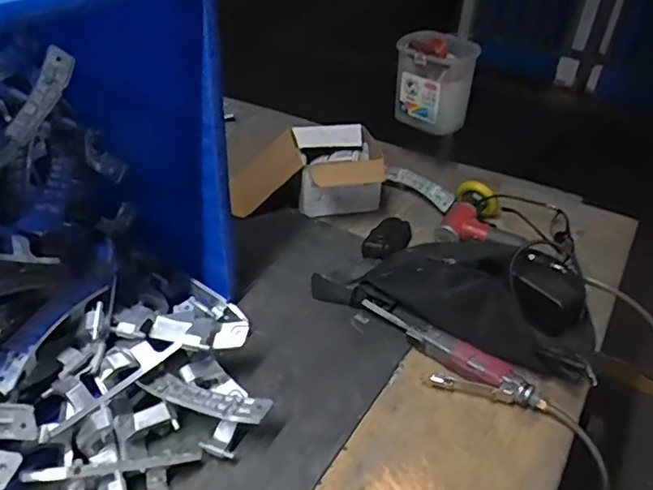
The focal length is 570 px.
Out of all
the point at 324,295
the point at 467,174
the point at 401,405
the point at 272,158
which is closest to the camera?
the point at 401,405

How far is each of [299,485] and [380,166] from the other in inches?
20.76

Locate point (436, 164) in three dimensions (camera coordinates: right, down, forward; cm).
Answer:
(21.9, -16.1, 113.2)

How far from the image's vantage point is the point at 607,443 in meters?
1.24

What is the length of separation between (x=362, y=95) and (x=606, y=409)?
2.794 feet

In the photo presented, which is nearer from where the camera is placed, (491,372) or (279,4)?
(491,372)

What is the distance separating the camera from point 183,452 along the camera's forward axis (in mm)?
568

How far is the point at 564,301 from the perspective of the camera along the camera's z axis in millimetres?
685

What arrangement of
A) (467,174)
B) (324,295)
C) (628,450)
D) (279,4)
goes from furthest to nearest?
1. (279,4)
2. (628,450)
3. (467,174)
4. (324,295)

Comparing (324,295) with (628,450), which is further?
(628,450)

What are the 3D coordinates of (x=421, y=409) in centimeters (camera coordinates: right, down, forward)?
(10.3, 17.9, 61.7)

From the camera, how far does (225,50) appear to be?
1.55 meters

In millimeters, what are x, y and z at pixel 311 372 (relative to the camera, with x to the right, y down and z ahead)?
(-17, 151, 668)

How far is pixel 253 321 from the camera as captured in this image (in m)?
0.73

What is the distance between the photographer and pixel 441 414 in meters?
0.61

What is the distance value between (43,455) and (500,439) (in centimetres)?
44.9

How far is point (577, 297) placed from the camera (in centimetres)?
68.6

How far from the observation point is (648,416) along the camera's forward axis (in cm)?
121.5

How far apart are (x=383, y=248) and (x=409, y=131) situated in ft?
1.19

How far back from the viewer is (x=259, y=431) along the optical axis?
1.940 ft

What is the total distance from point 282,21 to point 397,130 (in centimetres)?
47.1

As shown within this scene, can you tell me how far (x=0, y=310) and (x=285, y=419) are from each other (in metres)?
0.31

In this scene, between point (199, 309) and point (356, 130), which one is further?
point (356, 130)
